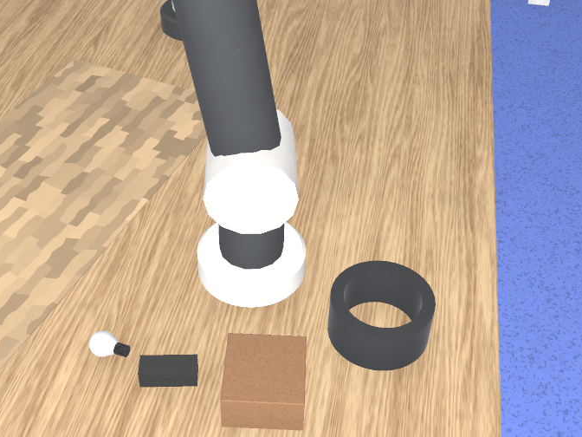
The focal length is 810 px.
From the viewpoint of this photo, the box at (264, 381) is 0.715 m away.
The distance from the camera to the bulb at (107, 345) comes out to 0.767 m.
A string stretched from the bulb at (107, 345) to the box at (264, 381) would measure 0.161 m.
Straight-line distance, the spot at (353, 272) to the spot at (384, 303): 0.060 m.
